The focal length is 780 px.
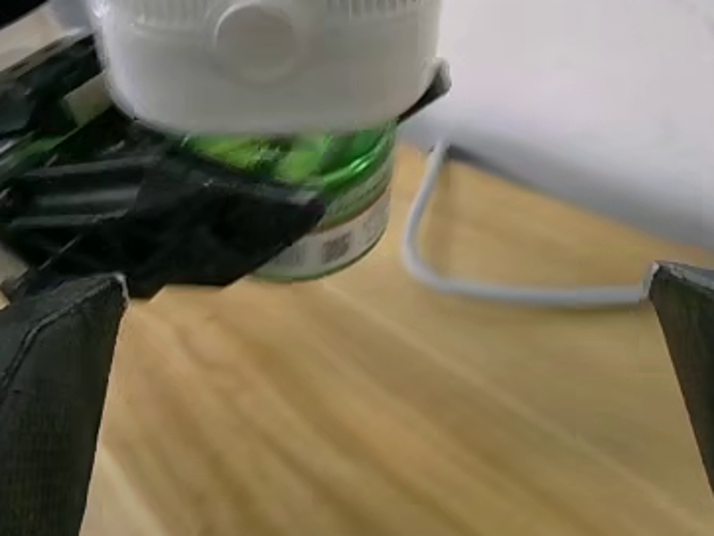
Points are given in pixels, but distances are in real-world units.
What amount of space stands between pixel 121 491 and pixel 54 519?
300mm

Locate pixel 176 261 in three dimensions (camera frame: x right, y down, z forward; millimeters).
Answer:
(-34, -1, 141)

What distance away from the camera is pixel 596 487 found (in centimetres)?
26.0

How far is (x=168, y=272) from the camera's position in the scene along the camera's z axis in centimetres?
14.5

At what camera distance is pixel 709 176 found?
329 mm

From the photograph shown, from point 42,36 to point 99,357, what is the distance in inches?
4.75

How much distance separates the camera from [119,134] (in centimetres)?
16.8

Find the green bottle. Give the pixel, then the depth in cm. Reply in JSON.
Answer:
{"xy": [363, 168], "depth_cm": 13.2}

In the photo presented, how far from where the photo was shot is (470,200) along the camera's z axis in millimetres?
386

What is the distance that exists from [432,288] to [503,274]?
1.28 inches

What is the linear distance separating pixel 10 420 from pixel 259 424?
27.8cm

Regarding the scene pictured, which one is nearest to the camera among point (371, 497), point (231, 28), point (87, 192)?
point (231, 28)

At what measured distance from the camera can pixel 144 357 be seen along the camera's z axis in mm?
406

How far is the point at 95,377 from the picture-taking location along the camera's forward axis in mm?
87

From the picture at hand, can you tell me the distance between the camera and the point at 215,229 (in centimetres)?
13.2

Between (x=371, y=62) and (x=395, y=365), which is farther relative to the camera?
(x=395, y=365)

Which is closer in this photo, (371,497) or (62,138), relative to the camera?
(62,138)

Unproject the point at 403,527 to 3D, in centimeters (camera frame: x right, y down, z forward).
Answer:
(1.6, 9.1, 27.9)
